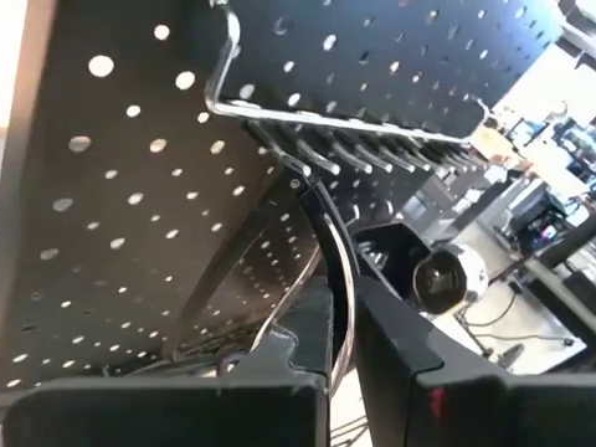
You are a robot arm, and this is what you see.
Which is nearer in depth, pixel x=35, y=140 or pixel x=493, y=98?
Of the two, pixel x=35, y=140 and pixel x=493, y=98, the one nearest the camera is pixel x=35, y=140.

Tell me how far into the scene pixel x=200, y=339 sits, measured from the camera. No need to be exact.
From where the picture was taken, pixel x=200, y=339 is about 12 inches away.

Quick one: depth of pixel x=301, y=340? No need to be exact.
From the lens, pixel x=301, y=340 is about 3 inches away.

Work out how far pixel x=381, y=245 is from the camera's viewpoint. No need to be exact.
From the viewpoint of this photo, pixel x=381, y=245 is 13 inches away.

